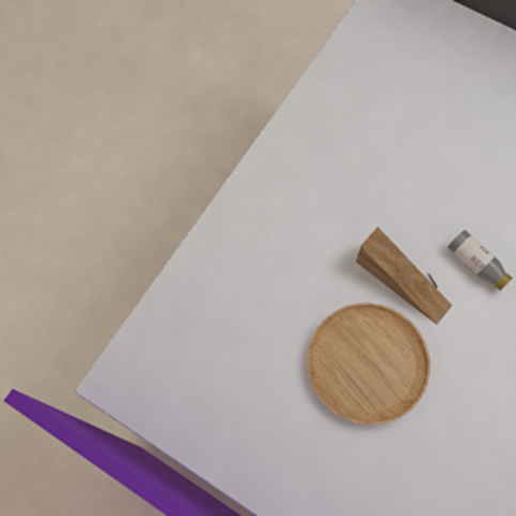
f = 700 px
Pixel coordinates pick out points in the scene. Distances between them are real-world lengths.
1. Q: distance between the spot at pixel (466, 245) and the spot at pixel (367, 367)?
Around 26.1 centimetres
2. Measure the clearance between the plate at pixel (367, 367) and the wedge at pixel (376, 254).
Around 2.7 centimetres
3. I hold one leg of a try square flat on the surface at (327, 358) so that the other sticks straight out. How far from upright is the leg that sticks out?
Around 0 deg
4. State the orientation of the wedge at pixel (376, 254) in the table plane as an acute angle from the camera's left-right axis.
Around 41 deg
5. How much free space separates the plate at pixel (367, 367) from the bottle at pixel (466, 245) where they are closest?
Around 13.9 centimetres
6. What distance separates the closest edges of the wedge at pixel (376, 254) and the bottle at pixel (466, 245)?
Around 6.5 centimetres
